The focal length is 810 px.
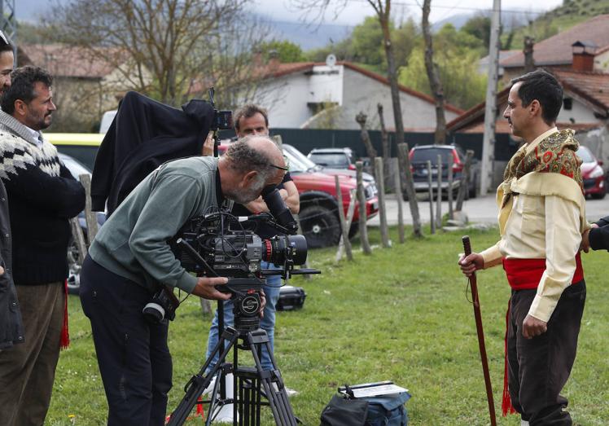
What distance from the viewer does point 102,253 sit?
381cm

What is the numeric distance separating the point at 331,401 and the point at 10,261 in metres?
2.35

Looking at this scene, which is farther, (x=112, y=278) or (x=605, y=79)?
(x=605, y=79)

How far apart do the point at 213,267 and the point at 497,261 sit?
161cm

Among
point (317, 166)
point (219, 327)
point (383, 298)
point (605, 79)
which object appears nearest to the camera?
point (219, 327)

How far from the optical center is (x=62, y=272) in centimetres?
438

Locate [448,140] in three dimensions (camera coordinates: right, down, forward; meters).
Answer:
(5.90, -2.97, 33.16)

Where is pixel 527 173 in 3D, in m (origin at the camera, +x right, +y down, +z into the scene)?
(1.06, -0.19, 3.83)

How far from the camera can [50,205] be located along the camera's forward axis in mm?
4219

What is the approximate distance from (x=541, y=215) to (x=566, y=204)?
5.3 inches

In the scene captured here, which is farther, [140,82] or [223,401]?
[140,82]

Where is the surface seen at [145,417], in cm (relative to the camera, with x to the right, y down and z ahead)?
(-74, 96, 378)

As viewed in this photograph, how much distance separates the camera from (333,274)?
10.8m

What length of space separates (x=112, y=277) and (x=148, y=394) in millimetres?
578

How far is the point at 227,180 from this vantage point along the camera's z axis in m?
3.70

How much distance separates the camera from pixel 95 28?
21000mm

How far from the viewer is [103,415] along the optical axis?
17.6ft

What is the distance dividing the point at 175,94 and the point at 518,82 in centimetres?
1884

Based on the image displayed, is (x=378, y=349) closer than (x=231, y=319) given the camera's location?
No

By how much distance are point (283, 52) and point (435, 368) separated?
5592 centimetres

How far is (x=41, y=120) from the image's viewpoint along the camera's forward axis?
14.2 ft

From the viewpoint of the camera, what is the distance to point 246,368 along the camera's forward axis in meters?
4.15

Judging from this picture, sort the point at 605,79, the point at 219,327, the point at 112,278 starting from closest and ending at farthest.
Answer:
the point at 112,278 → the point at 219,327 → the point at 605,79
